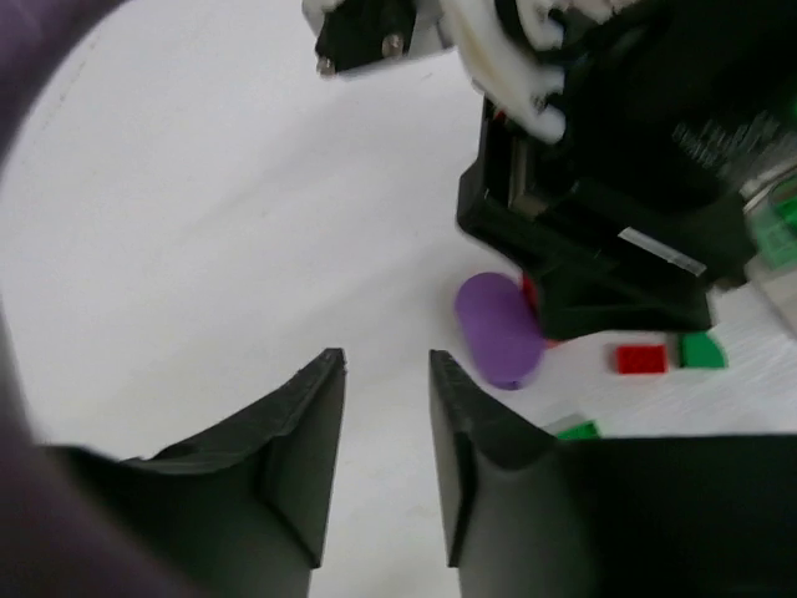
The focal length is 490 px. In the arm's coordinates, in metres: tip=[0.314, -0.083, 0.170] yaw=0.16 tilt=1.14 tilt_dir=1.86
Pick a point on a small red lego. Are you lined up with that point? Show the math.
Small red lego: at (635, 358)
Where the gripper would land if it went straight down: (463, 389)
Gap right in the picture ≈ 0.098 m
Gap up in the picture ≈ 0.015 m
Picture right, in the arm's axes = (cos(yaw), sin(yaw)) = (cos(0.16), sin(0.16)) = (0.987, 0.159)
Picture up, in the arm's axes = (-sin(yaw), cos(yaw)) = (-0.159, 0.987)
Move = gap right · picture right + gap up · picture up = 0.098 · (0.987, 0.159) + 0.015 · (-0.159, 0.987) = (0.094, 0.030) m
New position = tip + move = (0.314, -0.083) + (0.094, 0.030) = (0.408, -0.053) m
Length of the move = √(0.094² + 0.030²) = 0.099 m
Lined up (within 0.02 m)? 0.099 ≥ 0.02, so no
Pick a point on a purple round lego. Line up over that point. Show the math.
Purple round lego: at (504, 339)
Where the gripper would land if it went straight down: (463, 389)
Gap right in the picture ≈ 0.029 m
Gap up in the picture ≈ 0.024 m
Picture right, in the arm's axes = (cos(yaw), sin(yaw)) = (cos(0.16), sin(0.16)) = (0.987, 0.159)
Picture up, in the arm's axes = (-sin(yaw), cos(yaw)) = (-0.159, 0.987)
Move = gap right · picture right + gap up · picture up = 0.029 · (0.987, 0.159) + 0.024 · (-0.159, 0.987) = (0.025, 0.028) m
New position = tip + move = (0.314, -0.083) + (0.025, 0.028) = (0.339, -0.055) m
Length of the move = √(0.025² + 0.028²) = 0.038 m
Already lined up (within 0.02 m)? 0.038 ≥ 0.02, so no
